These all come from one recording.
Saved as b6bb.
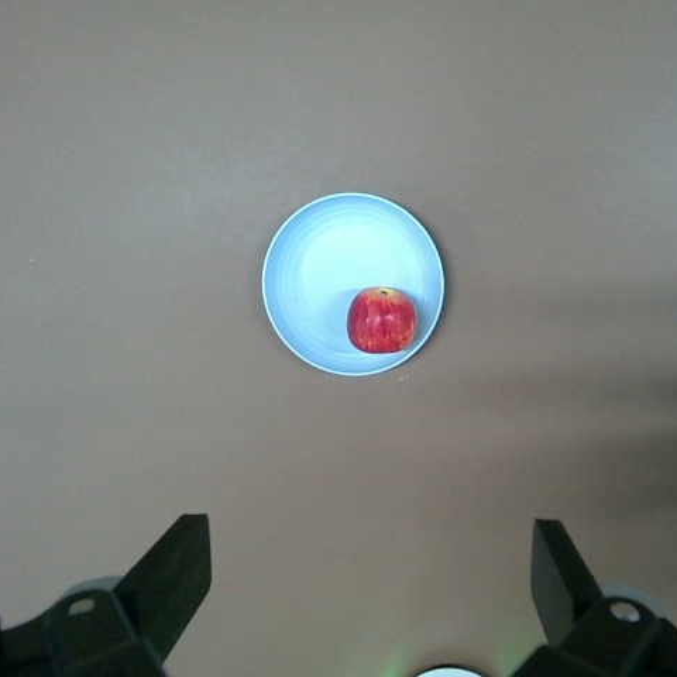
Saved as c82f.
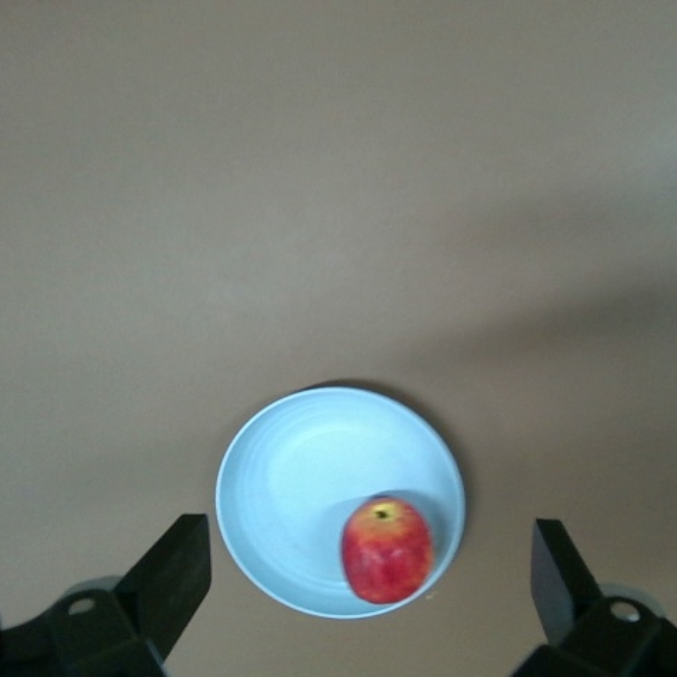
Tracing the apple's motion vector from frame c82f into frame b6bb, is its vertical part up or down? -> up
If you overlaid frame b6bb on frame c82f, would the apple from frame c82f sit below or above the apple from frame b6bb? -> below
